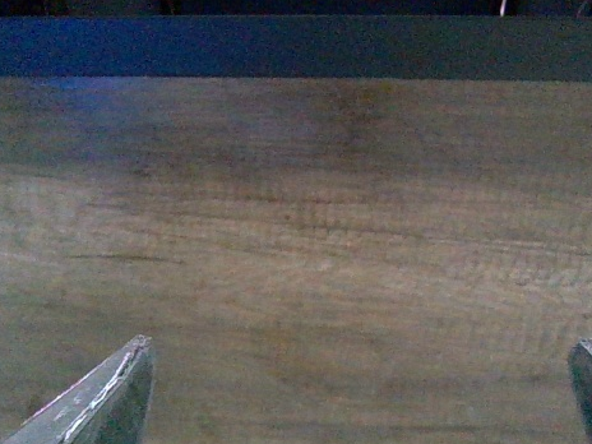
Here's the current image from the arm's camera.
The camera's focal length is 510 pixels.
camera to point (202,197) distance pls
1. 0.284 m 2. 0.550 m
1
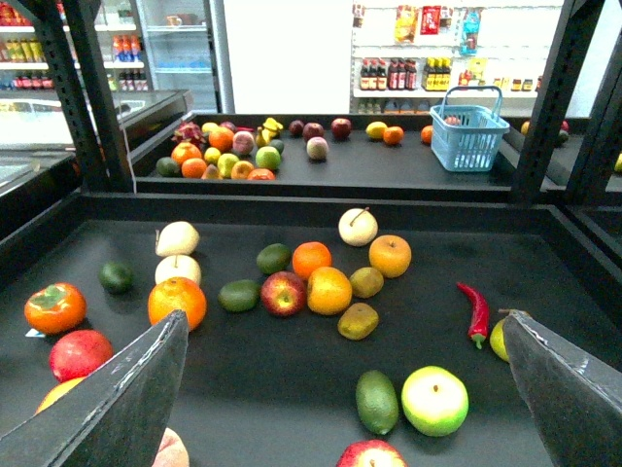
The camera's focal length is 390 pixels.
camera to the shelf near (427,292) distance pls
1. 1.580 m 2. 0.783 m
2
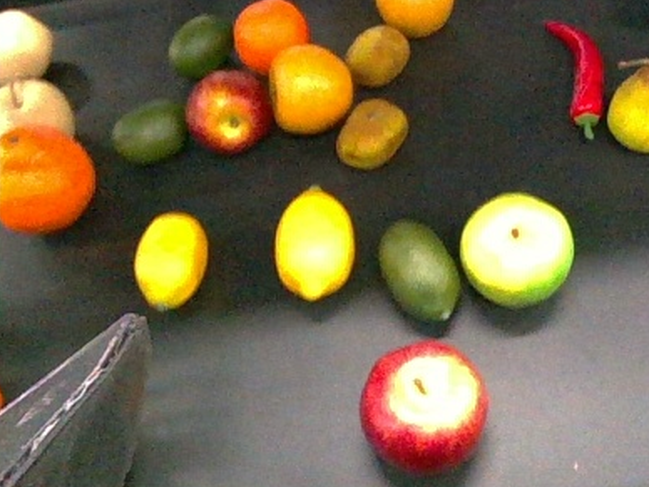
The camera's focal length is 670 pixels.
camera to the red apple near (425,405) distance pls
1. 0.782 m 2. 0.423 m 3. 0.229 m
2
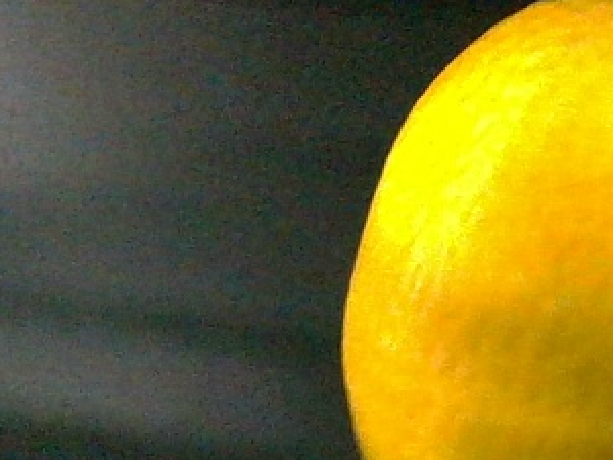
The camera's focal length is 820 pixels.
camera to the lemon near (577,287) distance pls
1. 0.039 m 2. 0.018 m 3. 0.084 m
3
